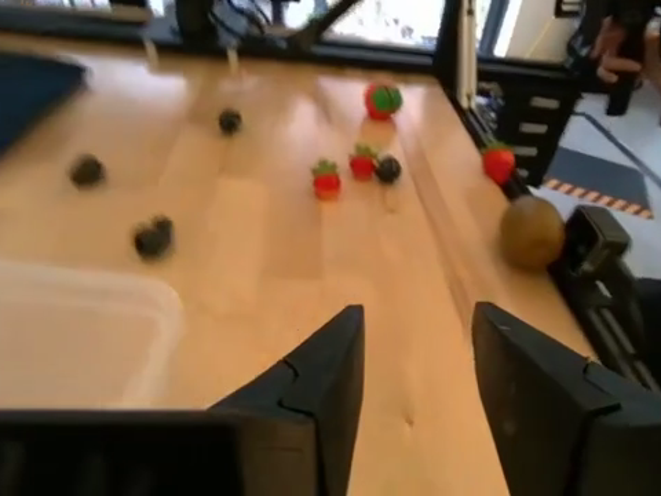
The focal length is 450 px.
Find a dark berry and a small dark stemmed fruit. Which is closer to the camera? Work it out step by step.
Dark berry: at (87, 171), depth ≈ 38.1 cm
Small dark stemmed fruit: at (229, 119), depth ≈ 48.3 cm
Depths: 38.1 < 48.3
Closer: dark berry
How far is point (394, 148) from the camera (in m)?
0.528
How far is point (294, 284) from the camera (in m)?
0.334
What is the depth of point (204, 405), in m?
0.251
